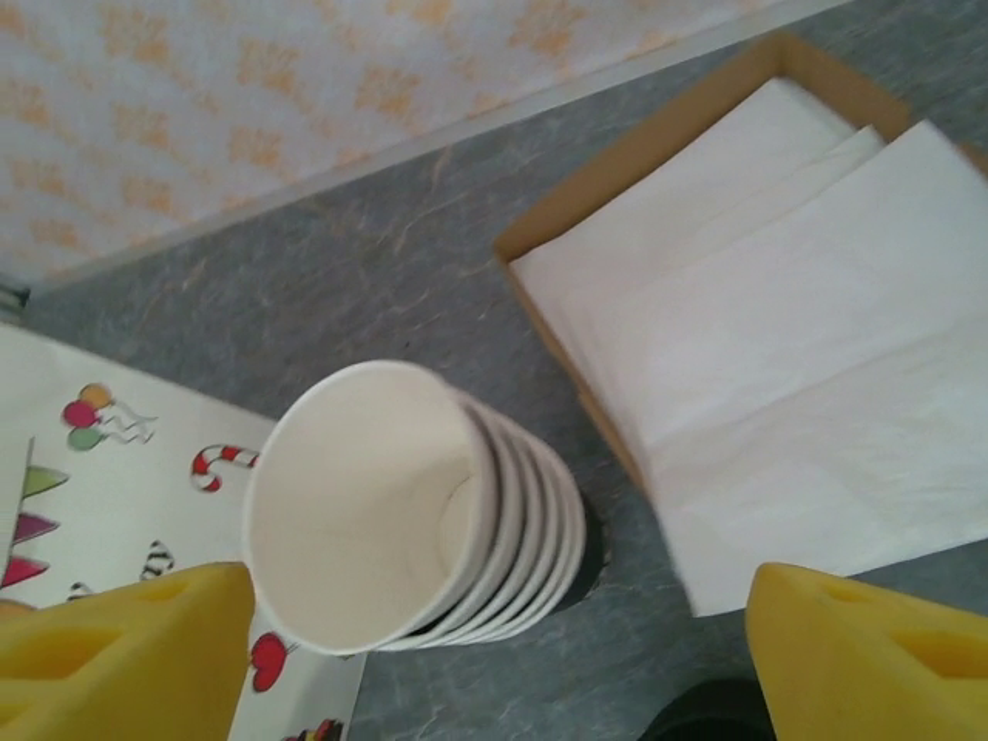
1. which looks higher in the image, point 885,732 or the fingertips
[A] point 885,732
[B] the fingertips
B
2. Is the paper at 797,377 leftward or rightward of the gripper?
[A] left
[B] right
B
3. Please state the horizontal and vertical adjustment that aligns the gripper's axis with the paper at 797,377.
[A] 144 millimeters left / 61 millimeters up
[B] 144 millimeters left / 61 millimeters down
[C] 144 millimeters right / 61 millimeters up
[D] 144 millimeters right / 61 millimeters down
D
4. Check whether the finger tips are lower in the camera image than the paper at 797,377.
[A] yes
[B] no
A
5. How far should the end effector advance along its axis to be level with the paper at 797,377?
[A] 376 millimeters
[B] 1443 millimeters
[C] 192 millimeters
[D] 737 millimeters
C
